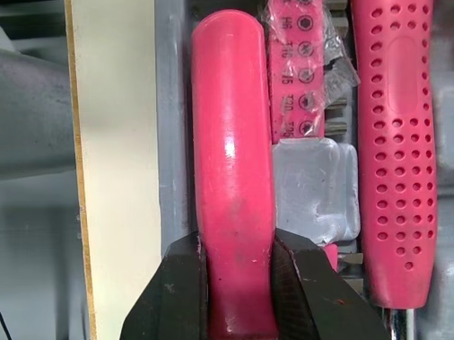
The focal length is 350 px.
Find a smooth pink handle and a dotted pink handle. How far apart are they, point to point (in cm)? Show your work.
Smooth pink handle: at (231, 132), depth: about 8.9 cm
Dotted pink handle: at (391, 151), depth: about 10.1 cm
Offset in the image plane: about 4.7 cm
Depth offset = 10.1 - 8.9 = 1.2 cm
Total distance = sqrt(offset in the image plane^2 + depth offset^2) = sqrt(4.7^2 + 1.2^2) = 4.9 cm
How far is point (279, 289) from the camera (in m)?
0.081
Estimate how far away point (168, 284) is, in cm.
6.9
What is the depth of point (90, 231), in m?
0.130
